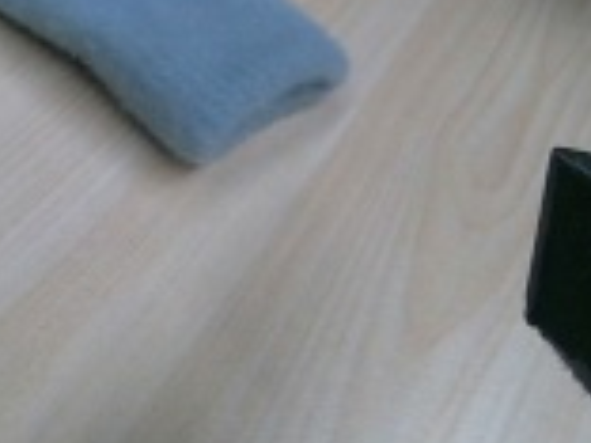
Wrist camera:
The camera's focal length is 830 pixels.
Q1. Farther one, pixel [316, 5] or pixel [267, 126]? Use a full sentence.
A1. Of pixel [316, 5] and pixel [267, 126], the one sitting further away is pixel [316, 5].

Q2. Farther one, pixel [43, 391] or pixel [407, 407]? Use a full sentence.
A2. Of pixel [43, 391] and pixel [407, 407], the one sitting further away is pixel [407, 407].

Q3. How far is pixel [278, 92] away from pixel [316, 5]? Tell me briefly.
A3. The distance of pixel [278, 92] from pixel [316, 5] is about 0.055 m.

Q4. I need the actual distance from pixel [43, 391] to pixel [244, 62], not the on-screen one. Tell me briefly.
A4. From pixel [43, 391] to pixel [244, 62] it is 0.081 m.

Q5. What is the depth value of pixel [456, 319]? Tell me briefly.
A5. The picture puts pixel [456, 319] at a depth of 0.183 m.

